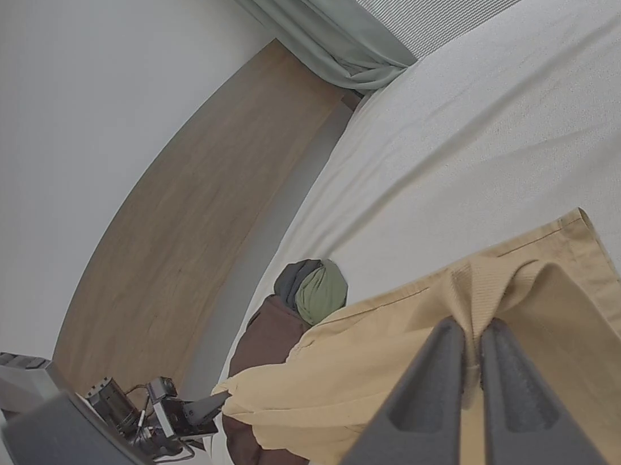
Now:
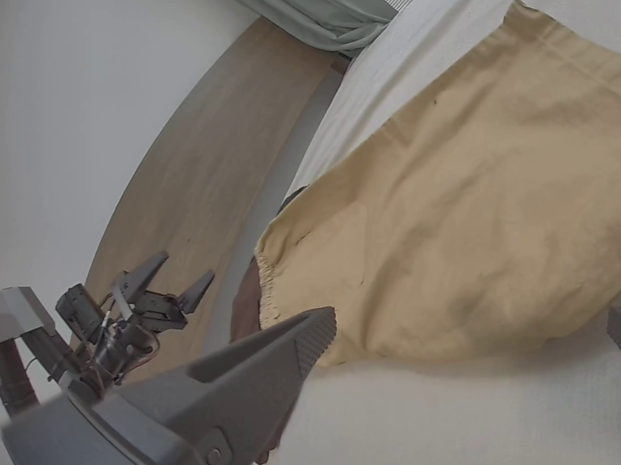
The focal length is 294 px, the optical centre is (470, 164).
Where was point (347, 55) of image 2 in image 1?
[358, 92]
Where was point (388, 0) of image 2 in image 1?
[406, 44]
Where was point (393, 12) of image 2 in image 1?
[411, 59]
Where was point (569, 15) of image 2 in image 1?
[605, 222]
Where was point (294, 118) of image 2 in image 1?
[297, 153]
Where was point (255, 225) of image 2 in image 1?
[248, 261]
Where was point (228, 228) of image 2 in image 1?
[221, 263]
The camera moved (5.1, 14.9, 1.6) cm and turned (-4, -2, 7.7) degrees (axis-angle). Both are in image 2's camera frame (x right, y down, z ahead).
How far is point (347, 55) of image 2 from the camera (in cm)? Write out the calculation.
Match in image 1: (358, 92)
Lens distortion: too large to triangulate
Estimated depth ≈ 124.8 cm
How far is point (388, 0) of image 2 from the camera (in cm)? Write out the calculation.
Match in image 1: (406, 44)
Lens distortion: too large to triangulate
Estimated depth ≈ 112.9 cm
